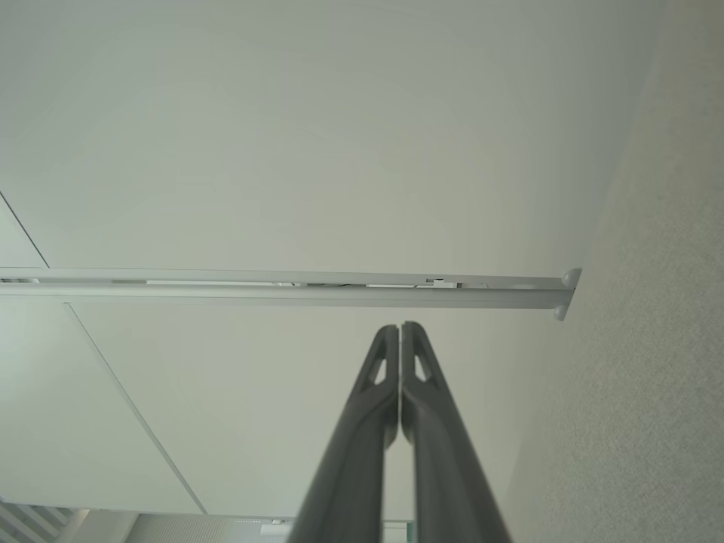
So how far away from us is the surface at 249,131 in this picture in cm? No need to be exact. Answer in JSON. -> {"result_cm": 51}
Is the surface at 433,178 less than 30 cm away from where the picture was taken? Answer in JSON. -> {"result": false}
What is the depth value of the surface at 146,415 in cm? No need to be exact. Answer in JSON. -> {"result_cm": 87}
camera to the surface at 624,448 longer than camera to the surface at 30,464? Answer in JSON. -> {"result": false}
Measured from the camera, is the surface at 206,357 farther than the surface at 342,109? Answer in JSON. -> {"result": true}
